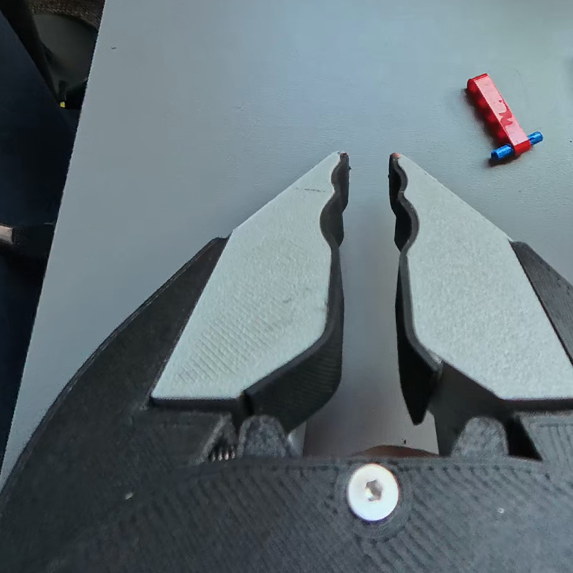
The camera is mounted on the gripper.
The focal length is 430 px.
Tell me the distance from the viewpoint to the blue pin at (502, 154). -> 153 mm
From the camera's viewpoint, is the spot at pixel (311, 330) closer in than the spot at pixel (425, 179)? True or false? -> True
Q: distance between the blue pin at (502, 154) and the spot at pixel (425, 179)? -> 70 mm
